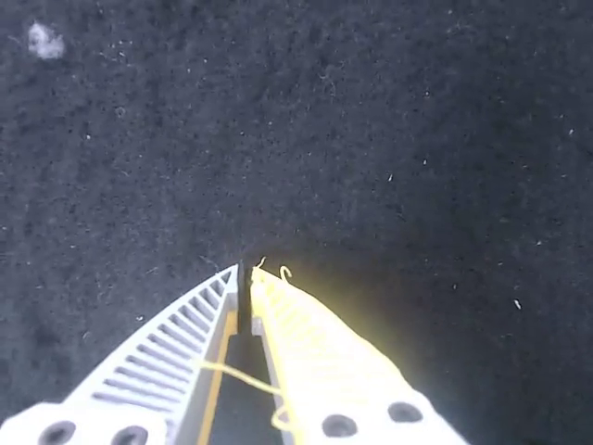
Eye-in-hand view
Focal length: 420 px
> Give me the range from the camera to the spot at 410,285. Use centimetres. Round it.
I'd estimate 14 centimetres.
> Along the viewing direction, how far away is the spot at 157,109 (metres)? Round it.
That's 0.14 metres.
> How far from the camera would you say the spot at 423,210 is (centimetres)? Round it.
That's 14 centimetres.
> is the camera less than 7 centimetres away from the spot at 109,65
no
